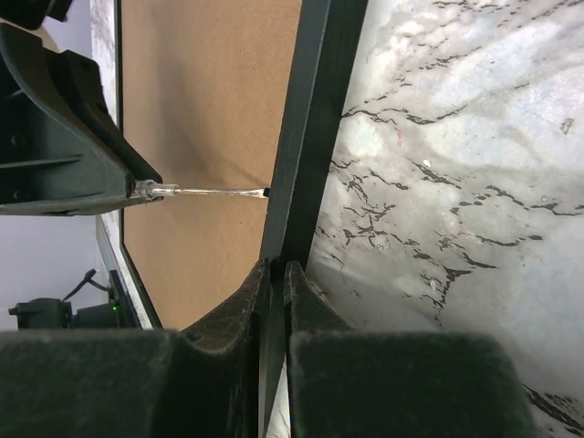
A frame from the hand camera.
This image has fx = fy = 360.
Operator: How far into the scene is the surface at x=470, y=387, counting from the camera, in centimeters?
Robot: 3.1 centimeters
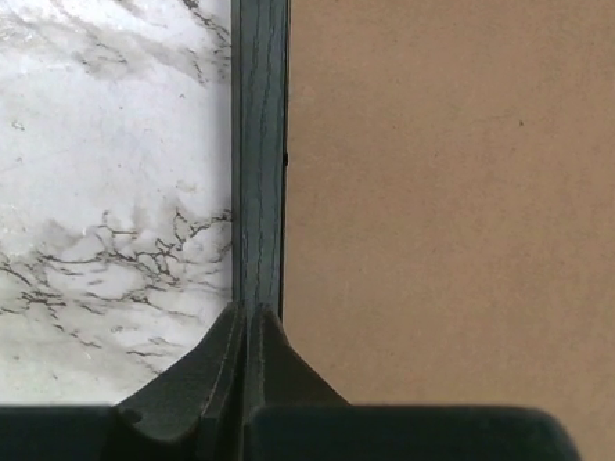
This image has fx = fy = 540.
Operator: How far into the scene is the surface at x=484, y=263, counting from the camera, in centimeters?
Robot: 23.1 centimeters
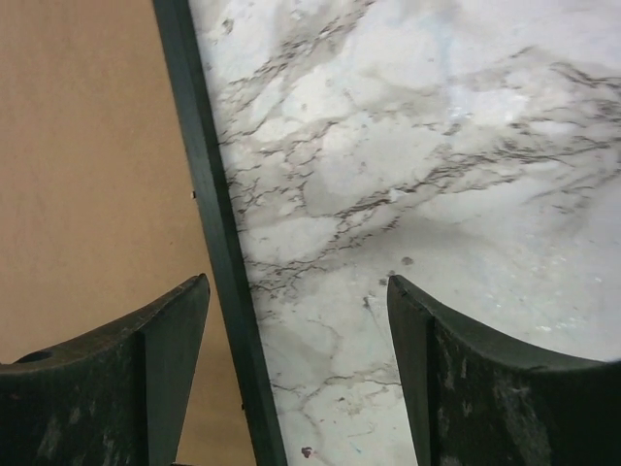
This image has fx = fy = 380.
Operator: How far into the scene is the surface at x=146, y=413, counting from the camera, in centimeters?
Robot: 9.3 centimeters
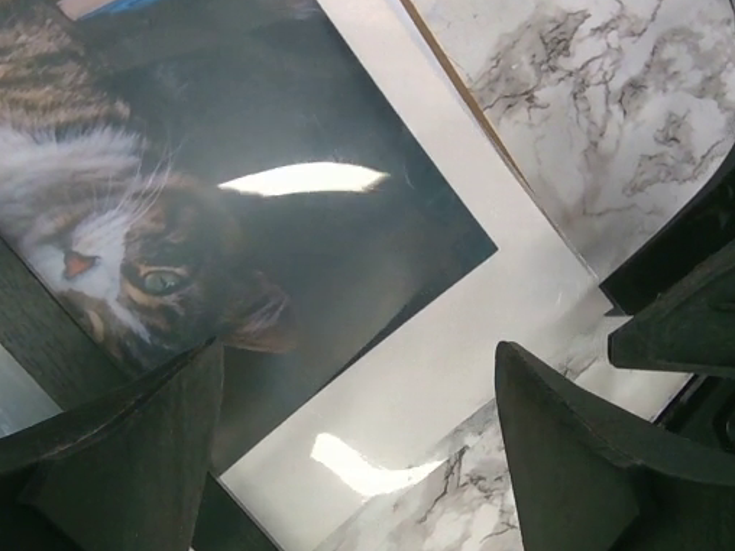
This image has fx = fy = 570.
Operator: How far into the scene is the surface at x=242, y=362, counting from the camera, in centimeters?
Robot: 22.8 centimeters
